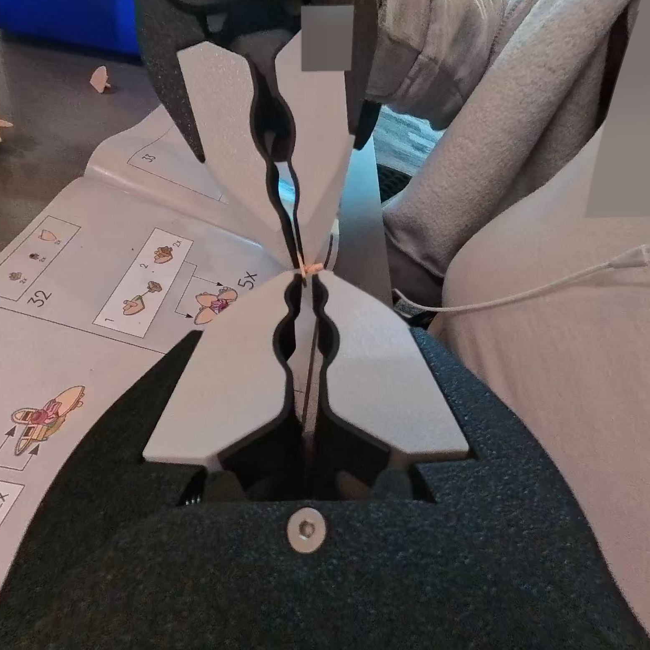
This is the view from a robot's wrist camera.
Prompt: Please verify whether the lens is less than 4 centimetres from the spot at (x=427, y=410). Return a boolean.
Response: False

Prompt: From where this photo was taken, how far away is the spot at (x=96, y=202) in cm?
Response: ~19.3 centimetres.

Prompt: What's the camera depth reading for the spot at (x=104, y=174) in cm?
Response: ~20.1 centimetres.

Prompt: Of the two, the spot at (x=526, y=82) and the spot at (x=638, y=334), which one is farther back?
Response: The spot at (x=526, y=82).

Prompt: What distance is the spot at (x=635, y=578) from the camera at in cm?
Response: ~12.4 centimetres.

Prompt: Tell me if the spot at (x=640, y=346) is nearer to the camera than 20 centimetres. Return a boolean.
Response: True

